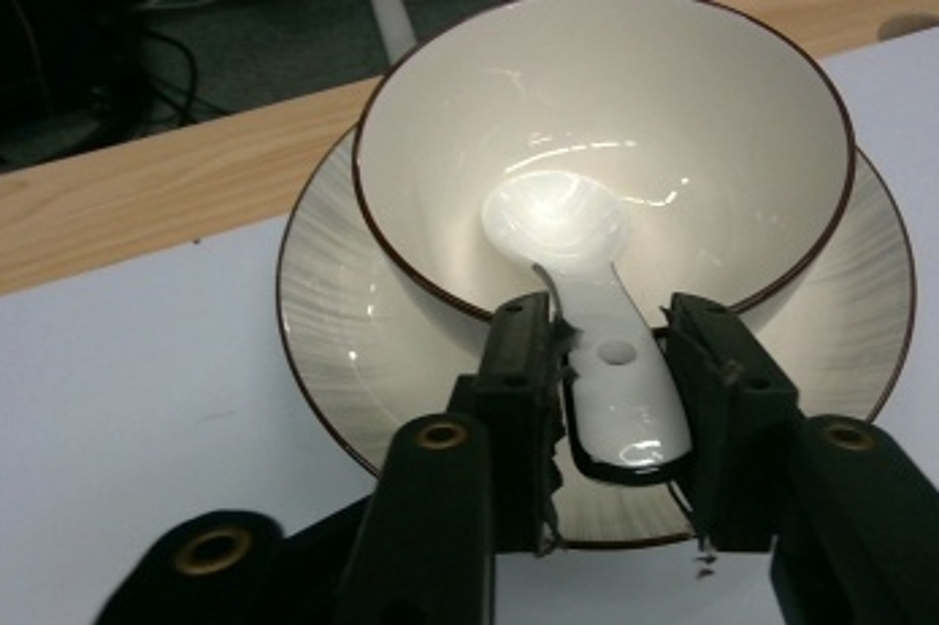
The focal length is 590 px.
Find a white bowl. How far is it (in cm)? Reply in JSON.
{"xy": [653, 96], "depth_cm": 17.2}
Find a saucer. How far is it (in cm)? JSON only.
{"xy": [380, 344], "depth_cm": 17.3}
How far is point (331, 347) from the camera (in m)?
0.16
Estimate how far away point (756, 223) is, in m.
0.16
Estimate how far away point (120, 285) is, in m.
0.21
